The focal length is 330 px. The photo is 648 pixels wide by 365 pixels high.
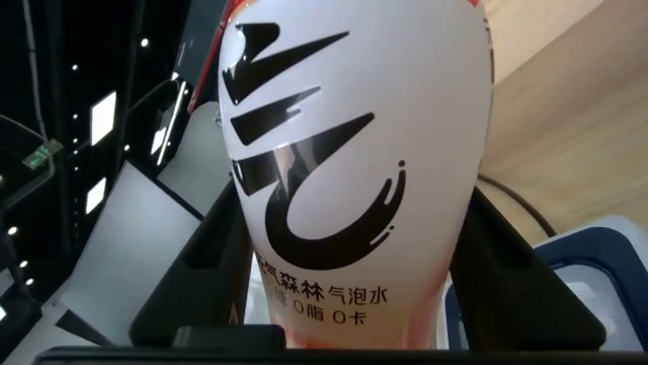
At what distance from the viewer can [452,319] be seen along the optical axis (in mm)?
184

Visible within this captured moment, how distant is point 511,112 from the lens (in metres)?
0.35

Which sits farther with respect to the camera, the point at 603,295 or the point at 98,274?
the point at 98,274

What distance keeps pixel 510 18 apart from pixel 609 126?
163mm

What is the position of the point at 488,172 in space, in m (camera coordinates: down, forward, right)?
(-0.009, 0.332, 0.164)

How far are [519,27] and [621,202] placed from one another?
0.732 ft

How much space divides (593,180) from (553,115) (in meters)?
0.09

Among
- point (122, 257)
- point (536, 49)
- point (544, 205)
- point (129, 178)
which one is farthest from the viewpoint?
point (122, 257)

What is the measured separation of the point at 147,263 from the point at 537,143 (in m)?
0.73

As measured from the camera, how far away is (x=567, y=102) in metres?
0.29

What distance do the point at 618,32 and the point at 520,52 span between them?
0.09 meters

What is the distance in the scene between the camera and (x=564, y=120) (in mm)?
280

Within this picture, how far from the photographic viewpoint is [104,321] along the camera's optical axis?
2.639ft

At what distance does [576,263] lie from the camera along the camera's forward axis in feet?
0.45

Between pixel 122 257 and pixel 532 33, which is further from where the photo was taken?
pixel 122 257

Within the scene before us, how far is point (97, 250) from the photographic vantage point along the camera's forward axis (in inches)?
27.62

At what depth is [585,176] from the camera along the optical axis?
9.23 inches

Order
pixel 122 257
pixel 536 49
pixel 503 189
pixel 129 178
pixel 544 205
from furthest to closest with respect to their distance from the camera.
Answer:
pixel 122 257 → pixel 129 178 → pixel 536 49 → pixel 503 189 → pixel 544 205

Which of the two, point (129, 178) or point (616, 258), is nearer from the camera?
point (616, 258)

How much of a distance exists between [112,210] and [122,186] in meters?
0.07

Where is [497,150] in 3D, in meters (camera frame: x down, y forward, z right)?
(-0.031, 0.338, 0.176)

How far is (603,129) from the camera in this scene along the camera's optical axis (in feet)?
0.79

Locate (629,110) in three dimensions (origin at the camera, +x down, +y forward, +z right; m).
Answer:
(-0.050, 0.232, 0.213)
